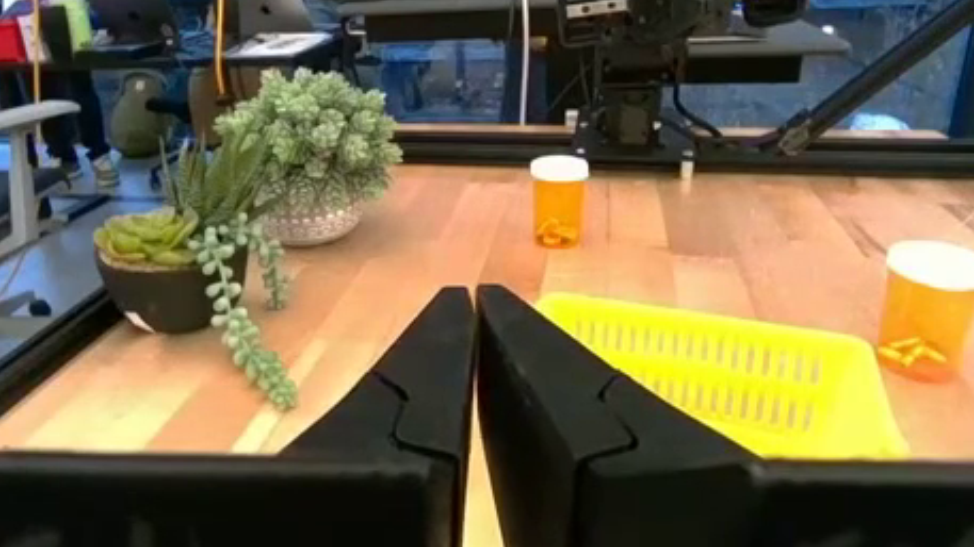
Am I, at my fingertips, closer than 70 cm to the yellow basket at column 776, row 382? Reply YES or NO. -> YES
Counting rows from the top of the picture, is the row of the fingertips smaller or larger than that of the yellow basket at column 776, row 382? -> smaller
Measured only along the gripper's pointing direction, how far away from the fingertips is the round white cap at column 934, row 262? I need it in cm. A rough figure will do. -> approximately 24 cm
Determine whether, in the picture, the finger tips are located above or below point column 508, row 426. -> above
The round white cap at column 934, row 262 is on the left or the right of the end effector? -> right
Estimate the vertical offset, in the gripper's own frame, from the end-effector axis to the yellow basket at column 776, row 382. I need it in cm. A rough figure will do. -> down: 15 cm
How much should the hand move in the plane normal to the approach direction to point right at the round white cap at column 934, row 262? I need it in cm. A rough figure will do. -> right: 27 cm / down: 10 cm
